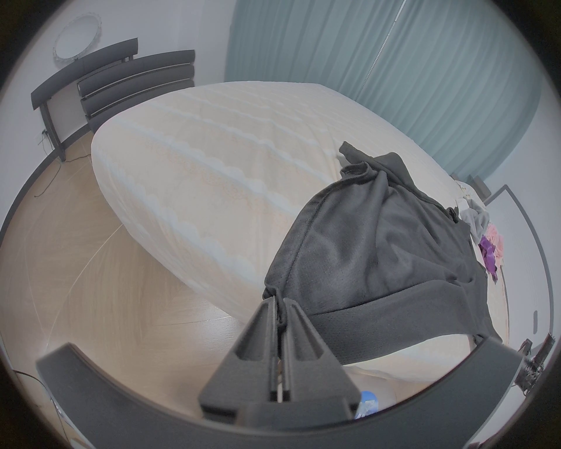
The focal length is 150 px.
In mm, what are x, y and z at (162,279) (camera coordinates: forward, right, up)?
(412, -395, -184)

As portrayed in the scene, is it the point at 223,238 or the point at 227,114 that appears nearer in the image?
the point at 223,238

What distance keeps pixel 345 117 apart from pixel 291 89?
0.896 ft

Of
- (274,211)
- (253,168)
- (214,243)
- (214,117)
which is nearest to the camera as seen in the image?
(214,243)

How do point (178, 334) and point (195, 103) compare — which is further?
point (178, 334)

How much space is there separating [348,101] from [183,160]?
1.10 m

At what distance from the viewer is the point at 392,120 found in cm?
105.8

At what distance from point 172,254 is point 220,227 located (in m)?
0.10

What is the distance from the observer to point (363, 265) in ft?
0.38

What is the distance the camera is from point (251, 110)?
0.846 feet

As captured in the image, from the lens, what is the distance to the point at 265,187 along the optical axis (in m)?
0.15

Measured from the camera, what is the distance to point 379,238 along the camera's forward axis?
0.14 m

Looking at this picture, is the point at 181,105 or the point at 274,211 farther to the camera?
the point at 181,105

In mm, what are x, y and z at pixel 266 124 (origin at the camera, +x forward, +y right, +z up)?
(231, -24, 171)

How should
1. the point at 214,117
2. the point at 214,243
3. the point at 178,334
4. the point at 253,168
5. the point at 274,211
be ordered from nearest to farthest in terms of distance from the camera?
the point at 214,243 < the point at 274,211 < the point at 253,168 < the point at 214,117 < the point at 178,334

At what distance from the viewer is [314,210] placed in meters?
0.14

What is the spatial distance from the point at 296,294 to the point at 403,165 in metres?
0.28

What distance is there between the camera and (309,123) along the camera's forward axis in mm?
285

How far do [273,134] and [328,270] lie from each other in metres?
0.21

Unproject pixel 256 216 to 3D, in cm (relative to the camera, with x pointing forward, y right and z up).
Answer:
(13.6, -2.2, 0.7)

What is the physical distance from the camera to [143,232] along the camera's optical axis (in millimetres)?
185

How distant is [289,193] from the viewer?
15.9cm

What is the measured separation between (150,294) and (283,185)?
0.55 meters
